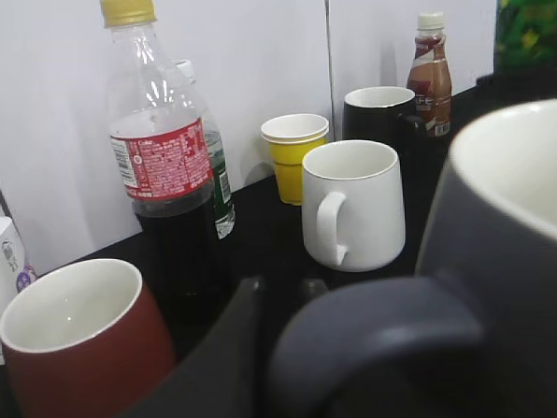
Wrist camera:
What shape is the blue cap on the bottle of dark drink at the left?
The cap on that bottle is yellow, not blue, and it is round.
Please compute the straight-line distance between the brick-red mug near (75,346) and the spot at pixel (104,81). Use cm.
24.9 cm
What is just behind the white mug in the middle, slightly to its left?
Stacked yellow paper cups
depth of the brick-red mug near (75,346)
Use cm.
22.9 cm
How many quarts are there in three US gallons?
There are 12 quarts in three US gallons.
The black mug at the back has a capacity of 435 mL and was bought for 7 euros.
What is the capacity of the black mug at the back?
435 mL
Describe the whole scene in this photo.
Several mugs, some stacked paper cups and a few bottles stand on a dark surface in front of a pale wall. A large gray mug is close to the camera on the right, with a white mug and a black mug farther back. A red mug is at the lower left, near a partly filled bottle of dark drink.
